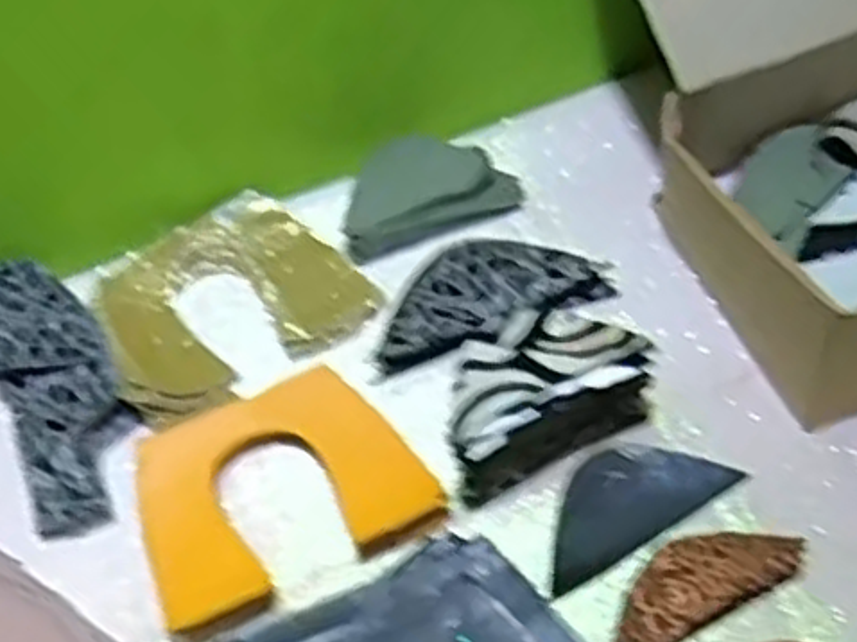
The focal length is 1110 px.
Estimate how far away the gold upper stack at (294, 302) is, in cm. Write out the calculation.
Endpoints: (125, 396), (362, 272)
Actual span ≈ 17.0 cm
Span in the image = √((362 - 125)² + (396 - 272)²) = 267 px
Distance = focal length · actual span / span in the image = 1110 · 17.0 / 267 = 70.7 cm
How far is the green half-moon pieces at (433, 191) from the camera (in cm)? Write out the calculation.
Endpoints: (344, 242), (517, 180)
Actual span ≈ 12.5 cm
Span in the image = √((517 - 344)² + (242 - 180)²) = 184 px
Distance = focal length · actual span / span in the image = 1110 · 12.5 / 184 = 75.4 cm
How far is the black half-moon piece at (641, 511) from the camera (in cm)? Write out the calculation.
Endpoints: (551, 595), (741, 471)
Actual span ≈ 13.1 cm
Span in the image = √((741 - 551)² + (595 - 471)²) = 227 px
Distance = focal length · actual span / span in the image = 1110 · 13.1 / 227 = 64.1 cm
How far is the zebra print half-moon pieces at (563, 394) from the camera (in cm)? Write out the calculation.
Endpoints: (450, 448), (651, 341)
Actual span ≈ 12.8 cm
Span in the image = √((651 - 450)² + (448 - 341)²) = 228 px
Distance = focal length · actual span / span in the image = 1110 · 12.8 / 228 = 62.3 cm
